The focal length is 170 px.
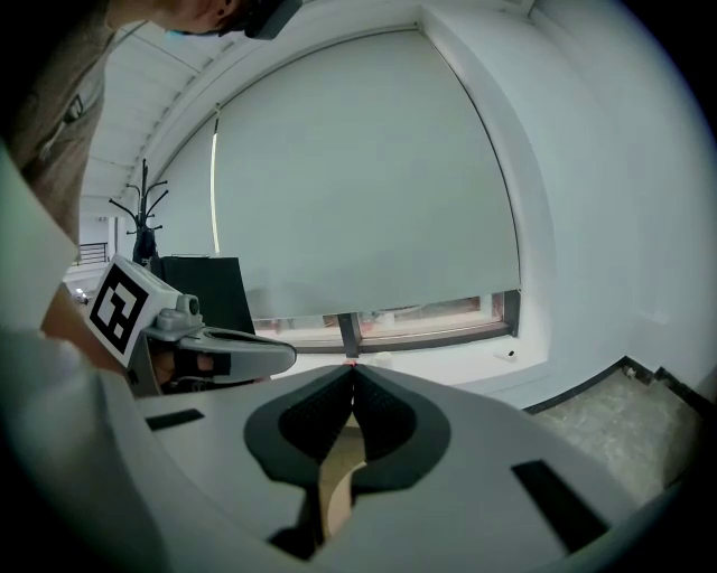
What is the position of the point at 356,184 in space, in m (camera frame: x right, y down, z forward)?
(-0.009, -0.451, 0.698)

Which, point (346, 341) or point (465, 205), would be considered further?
point (346, 341)

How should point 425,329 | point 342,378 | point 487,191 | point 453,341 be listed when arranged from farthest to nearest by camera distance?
1. point 425,329
2. point 453,341
3. point 487,191
4. point 342,378

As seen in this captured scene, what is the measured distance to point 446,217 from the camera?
2.112 feet

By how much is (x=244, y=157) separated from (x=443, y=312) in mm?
1633

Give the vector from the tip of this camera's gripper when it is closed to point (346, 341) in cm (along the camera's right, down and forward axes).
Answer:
(-5.8, 26.2, 78.3)

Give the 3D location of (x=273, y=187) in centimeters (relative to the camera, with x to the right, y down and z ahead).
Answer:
(-45.8, -52.2, 78.7)

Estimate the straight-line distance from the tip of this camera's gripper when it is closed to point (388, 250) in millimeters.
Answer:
659

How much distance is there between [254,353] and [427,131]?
3.193 feet

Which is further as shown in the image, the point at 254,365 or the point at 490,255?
the point at 490,255

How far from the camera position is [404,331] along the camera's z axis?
3.250ft

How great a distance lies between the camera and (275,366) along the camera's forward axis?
0.436 feet

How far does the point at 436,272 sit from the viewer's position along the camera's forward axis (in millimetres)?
691

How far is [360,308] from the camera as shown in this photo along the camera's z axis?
0.793 meters

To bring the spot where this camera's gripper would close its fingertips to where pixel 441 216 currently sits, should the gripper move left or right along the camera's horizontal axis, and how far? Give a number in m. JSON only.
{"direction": "right", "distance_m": 0.359}

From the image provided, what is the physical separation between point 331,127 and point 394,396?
1051 millimetres

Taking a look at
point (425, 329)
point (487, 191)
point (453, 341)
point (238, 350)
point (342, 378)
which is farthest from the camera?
point (425, 329)

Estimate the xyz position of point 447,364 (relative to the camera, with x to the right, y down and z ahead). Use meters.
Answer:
(0.403, 0.365, 0.675)

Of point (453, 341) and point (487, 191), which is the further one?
point (453, 341)

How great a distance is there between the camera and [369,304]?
780 millimetres

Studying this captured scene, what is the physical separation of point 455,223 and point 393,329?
2.335 feet

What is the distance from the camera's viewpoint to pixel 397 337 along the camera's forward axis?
94.3 cm

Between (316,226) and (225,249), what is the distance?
0.689 m

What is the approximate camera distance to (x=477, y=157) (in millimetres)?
560

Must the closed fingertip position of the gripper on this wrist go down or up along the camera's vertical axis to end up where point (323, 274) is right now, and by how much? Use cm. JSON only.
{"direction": "up", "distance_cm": 9.8}

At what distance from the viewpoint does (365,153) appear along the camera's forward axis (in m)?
0.665

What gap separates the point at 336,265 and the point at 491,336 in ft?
2.959
